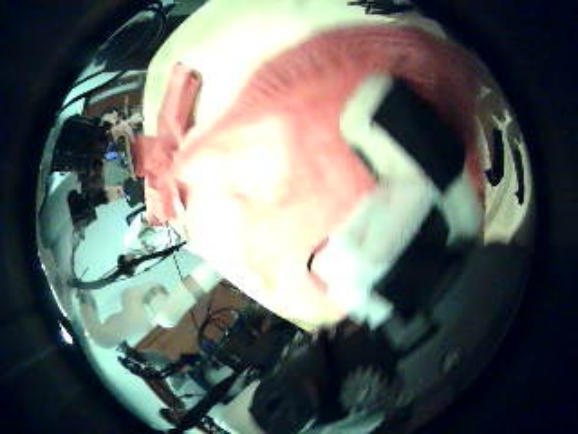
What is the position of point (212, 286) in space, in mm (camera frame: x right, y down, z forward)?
(-265, 266, 422)

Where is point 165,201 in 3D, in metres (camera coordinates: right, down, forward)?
(-0.291, -0.029, 0.262)

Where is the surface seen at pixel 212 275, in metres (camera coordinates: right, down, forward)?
(-0.262, 0.224, 0.427)

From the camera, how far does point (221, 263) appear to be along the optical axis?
1.127ft

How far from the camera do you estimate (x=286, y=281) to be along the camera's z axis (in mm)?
215

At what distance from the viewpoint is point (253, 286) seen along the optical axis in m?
0.303

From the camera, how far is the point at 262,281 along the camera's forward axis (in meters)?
0.261

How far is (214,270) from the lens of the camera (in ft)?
1.438

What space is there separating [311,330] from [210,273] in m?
0.374

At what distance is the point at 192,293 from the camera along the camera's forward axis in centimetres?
35.4

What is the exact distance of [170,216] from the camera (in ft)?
0.962

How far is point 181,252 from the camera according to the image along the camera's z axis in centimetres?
175.8

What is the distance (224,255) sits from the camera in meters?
0.303
